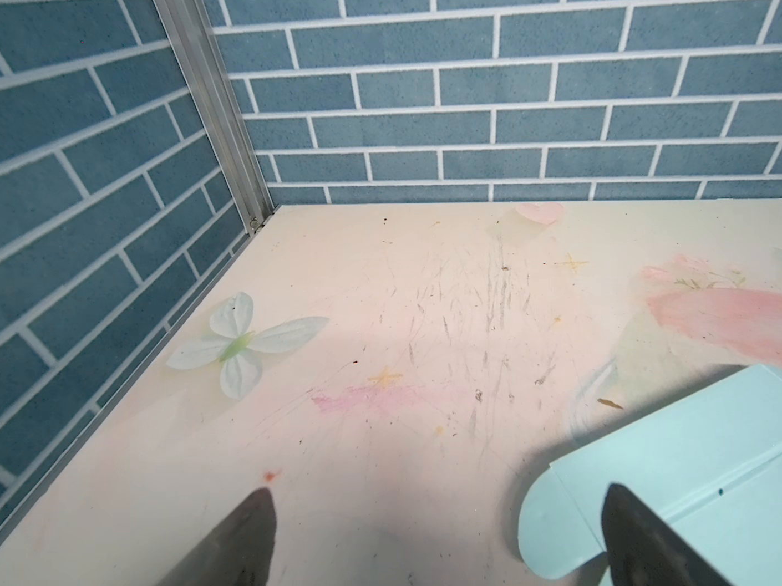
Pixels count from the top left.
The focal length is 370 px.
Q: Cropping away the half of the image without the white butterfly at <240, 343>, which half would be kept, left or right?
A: Left.
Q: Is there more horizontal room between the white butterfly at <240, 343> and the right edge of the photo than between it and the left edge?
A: Yes.
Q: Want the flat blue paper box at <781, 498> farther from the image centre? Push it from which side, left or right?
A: Left.
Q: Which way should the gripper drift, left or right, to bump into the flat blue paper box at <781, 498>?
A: Right.
